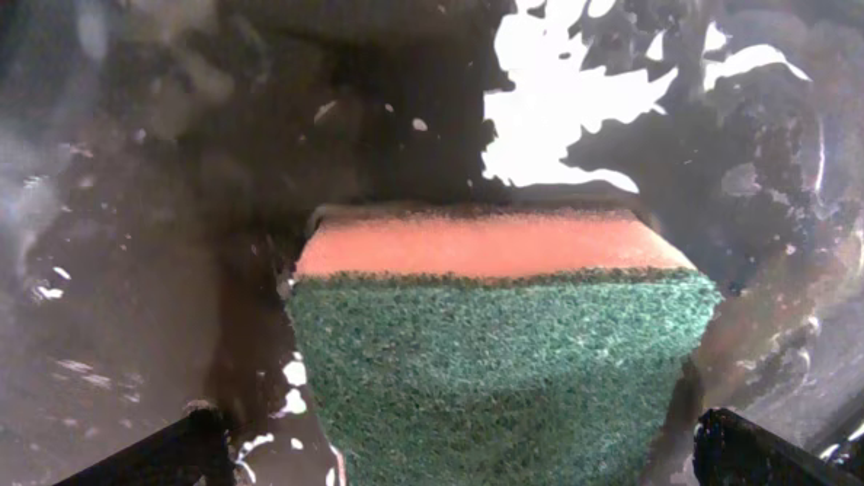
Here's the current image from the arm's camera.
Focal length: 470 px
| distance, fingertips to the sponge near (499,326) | 0.038 meters. |
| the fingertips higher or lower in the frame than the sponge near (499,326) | Lower. |
